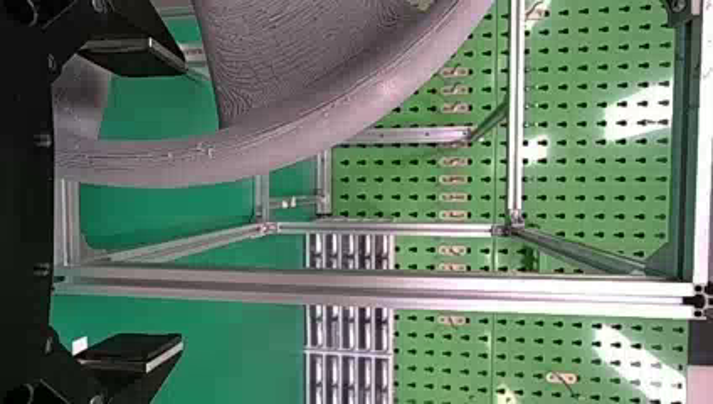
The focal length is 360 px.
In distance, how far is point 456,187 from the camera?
102.0cm

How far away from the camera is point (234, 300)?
23.7cm

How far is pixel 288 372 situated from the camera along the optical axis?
0.810 m

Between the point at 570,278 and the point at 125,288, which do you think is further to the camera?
the point at 125,288

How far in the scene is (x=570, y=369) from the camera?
3.265 ft

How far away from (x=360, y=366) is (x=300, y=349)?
159mm

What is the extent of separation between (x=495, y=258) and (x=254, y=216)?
27.17 inches

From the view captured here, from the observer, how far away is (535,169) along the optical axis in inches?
38.94

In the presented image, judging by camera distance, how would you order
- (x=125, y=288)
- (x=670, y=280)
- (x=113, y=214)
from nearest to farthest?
(x=670, y=280)
(x=125, y=288)
(x=113, y=214)

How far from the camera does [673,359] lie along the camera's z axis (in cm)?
96.0

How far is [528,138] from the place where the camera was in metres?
0.989

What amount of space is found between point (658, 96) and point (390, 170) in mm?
724

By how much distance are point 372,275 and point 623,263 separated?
0.610 feet

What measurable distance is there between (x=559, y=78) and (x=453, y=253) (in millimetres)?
554

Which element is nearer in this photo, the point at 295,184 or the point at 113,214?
the point at 113,214

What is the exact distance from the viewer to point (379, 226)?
604 millimetres

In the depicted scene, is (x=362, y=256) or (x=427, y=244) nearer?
(x=362, y=256)

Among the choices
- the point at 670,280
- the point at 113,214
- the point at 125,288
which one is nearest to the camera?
the point at 670,280

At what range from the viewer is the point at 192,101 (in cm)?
46.5

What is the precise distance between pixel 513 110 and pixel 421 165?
1.553 feet

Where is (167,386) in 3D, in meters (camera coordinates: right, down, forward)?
(-0.212, 0.201, 0.400)

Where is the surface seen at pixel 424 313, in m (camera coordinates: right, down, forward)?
(0.191, 0.312, 1.044)

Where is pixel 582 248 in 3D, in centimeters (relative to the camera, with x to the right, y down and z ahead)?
(20.2, 3.9, 32.4)
